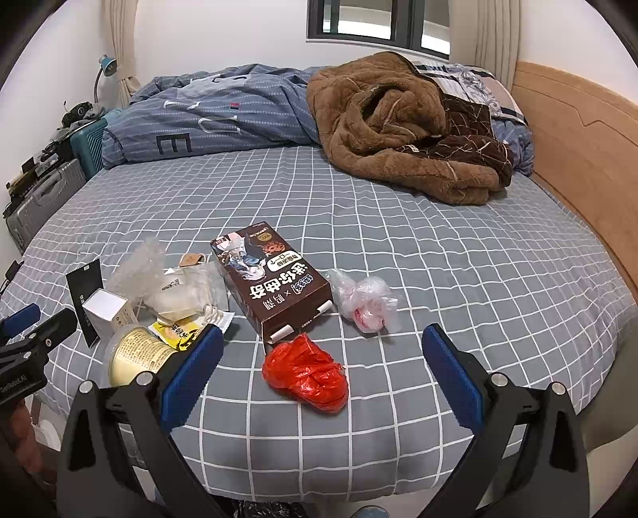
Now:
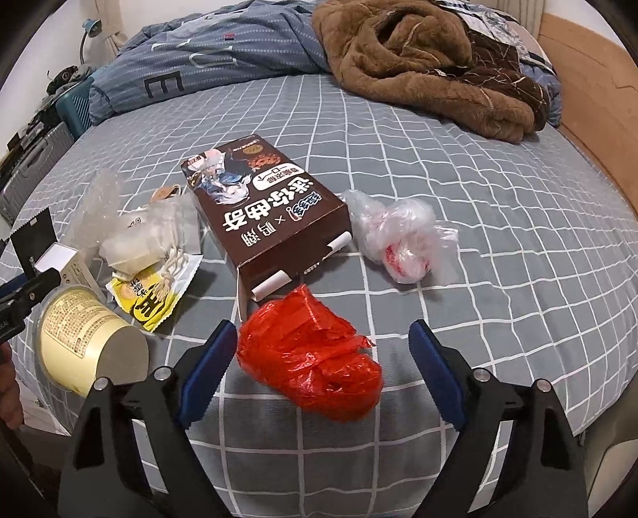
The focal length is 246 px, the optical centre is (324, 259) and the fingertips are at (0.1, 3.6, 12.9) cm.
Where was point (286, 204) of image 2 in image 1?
[290, 282]
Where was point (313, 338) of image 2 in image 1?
[309, 359]
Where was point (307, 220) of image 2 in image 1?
[304, 293]
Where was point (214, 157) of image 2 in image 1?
[236, 240]
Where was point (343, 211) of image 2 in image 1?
[327, 287]
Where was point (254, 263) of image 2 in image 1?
[272, 320]
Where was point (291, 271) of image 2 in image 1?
[294, 325]
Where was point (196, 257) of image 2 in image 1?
[228, 313]
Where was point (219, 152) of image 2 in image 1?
[239, 236]
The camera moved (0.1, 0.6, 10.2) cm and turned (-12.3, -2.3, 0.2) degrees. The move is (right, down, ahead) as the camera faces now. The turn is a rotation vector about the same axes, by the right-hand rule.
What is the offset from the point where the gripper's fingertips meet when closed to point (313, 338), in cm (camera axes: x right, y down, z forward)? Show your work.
Match in image 1: (309, 359)
Lens distortion: too large to triangulate
Depth by eye ≈ 9.9 cm
Right of the camera = (x - centre x) * depth / focal length = (313 - 324) * 9.9 / 246 = -0.4 cm
Down from the camera = (y - centre y) * depth / focal length = (338 - 259) * 9.9 / 246 = 3.2 cm
Offset = (right, down, depth) - fingertips = (-0.4, 3.2, 9.9) - (0.1, 3.6, 12.9) = (-0.5, -0.4, -3.0) cm
Would closing now pinch that exact spot? maybe
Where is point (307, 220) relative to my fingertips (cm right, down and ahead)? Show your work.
Match in image 1: (304, 293)
Lens distortion: small
Without the rotation = (304, 293) rotated by (12.3, 2.3, -0.2) degrees = (314, 240)
Parallax in y = 240 - 220 = 20 px
Pixels from centre = 240 - 259 = -19 px
Depth = (focal length * move down - pixels from centre * move ahead) / parallax = (246 * 0.6 - (-19) * 10.2) / 20 = (147.6 - (-193.8)) / 20 = 341.4 / 20 = 17.1 cm
Right of the camera = (x - centre x) * depth / focal length = (307 - 324) * 17.1 / 246 = -1.2 cm
Down from the camera = (y - centre y) * depth / focal length = (220 - 259) * 17.1 / 246 = -2.7 cm
Offset = (right, down, depth) - fingertips = (-1.2, -2.7, 17.1) - (0.1, 3.6, 12.9) = (-1.3, -6.3, 4.2) cm
Would closing now pinch that exact spot? no
